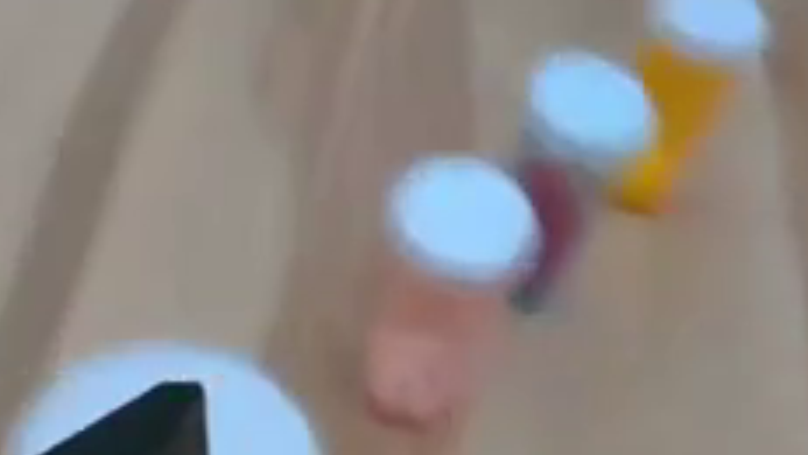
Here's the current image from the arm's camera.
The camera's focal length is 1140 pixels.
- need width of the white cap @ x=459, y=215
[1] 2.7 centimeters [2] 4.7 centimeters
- 1
